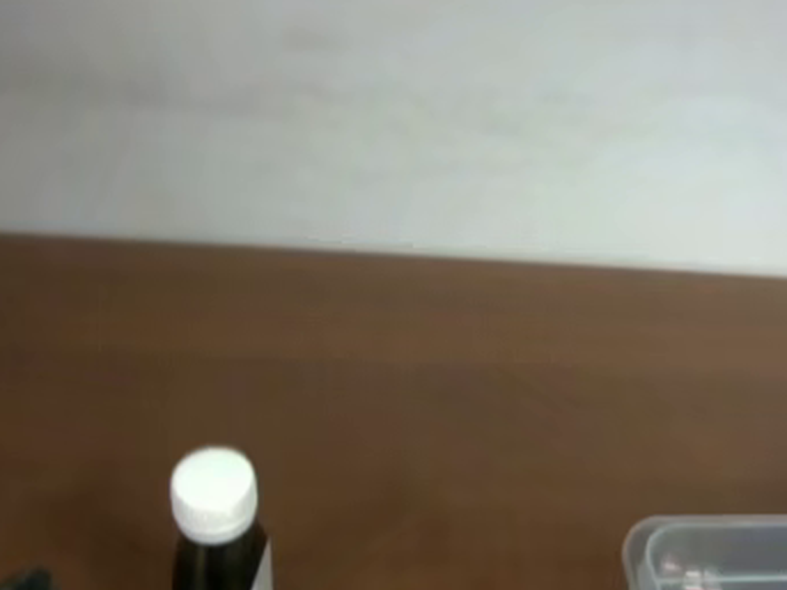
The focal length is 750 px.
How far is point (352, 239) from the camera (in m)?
0.619
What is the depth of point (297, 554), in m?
0.378
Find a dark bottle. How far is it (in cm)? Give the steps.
Pixel: (223, 554)
Endpoints: (174, 571), (268, 569)
Size in pixels = √((268 − 174)² + (571 − 569)²) = 94 px
Actual size ≈ 3.5 cm
Distance = focal length × actual size ÷ size in pixels = 750 × 3.5 ÷ 94 = 27.9 cm
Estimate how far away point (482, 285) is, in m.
0.601
